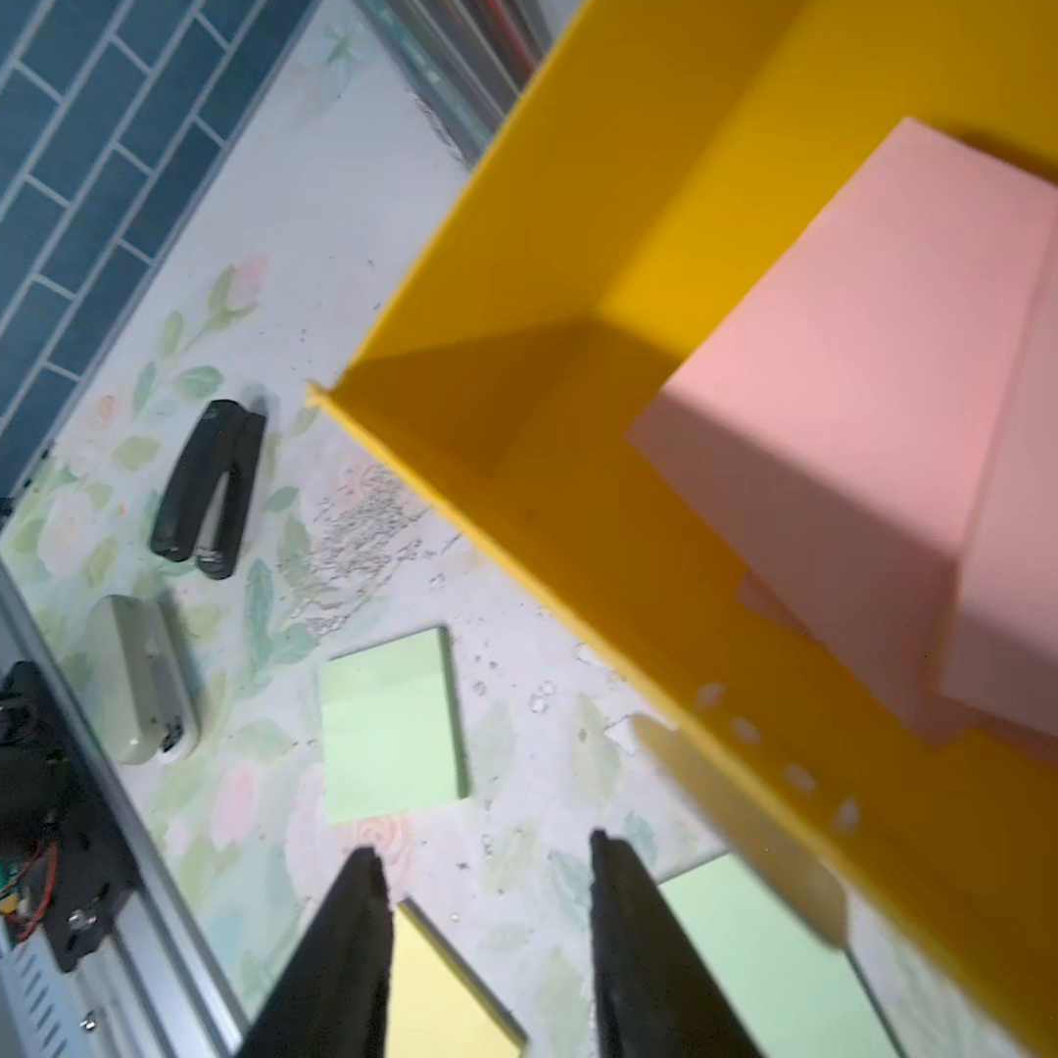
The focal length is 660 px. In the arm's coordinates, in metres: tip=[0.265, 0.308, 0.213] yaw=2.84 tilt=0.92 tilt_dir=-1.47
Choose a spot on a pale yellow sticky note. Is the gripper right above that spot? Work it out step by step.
Pale yellow sticky note: pixel (446, 1019)
Going straight down, the gripper lands at: (721, 804)
Offset right in the picture ≈ -0.124 m
Offset up in the picture ≈ -0.084 m
Picture right, in the arm's axes = (cos(yaw), sin(yaw)) = (cos(2.84), sin(2.84)) = (-0.955, 0.297)
Picture up, in the arm's axes = (-sin(yaw), cos(yaw)) = (-0.297, -0.955)
Move = offset right × picture right + offset up × picture up = -0.124 × (-0.955, 0.297) + (-0.084) × (-0.297, -0.955) = (0.143, 0.043) m
Target = tip + move = (0.265, 0.308) + (0.143, 0.043) = (0.408, 0.351) m
Distance to move = √(0.143² + 0.043²) = 0.149 m
Lined up (within 0.02 m)? 0.149 ≥ 0.02, so no
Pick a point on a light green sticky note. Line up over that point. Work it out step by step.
Light green sticky note: pixel (387, 700)
Going straight down, the gripper lands at: (721, 804)
Offset right in the picture ≈ -0.157 m
Offset up in the picture ≈ 0.041 m
Picture right, in the arm's axes = (cos(yaw), sin(yaw)) = (cos(2.84), sin(2.84)) = (-0.955, 0.297)
Picture up, in the arm's axes = (-sin(yaw), cos(yaw)) = (-0.297, -0.955)
Move = offset right × picture right + offset up × picture up = -0.157 × (-0.955, 0.297) + 0.041 × (-0.297, -0.955) = (0.138, -0.086) m
Target = tip + move = (0.265, 0.308) + (0.138, -0.086) = (0.403, 0.222) m
Distance to move = √(0.138² + (-0.086)²) = 0.163 m
Lined up before the move (within 0.02 m)? 0.163 ≥ 0.02, so no
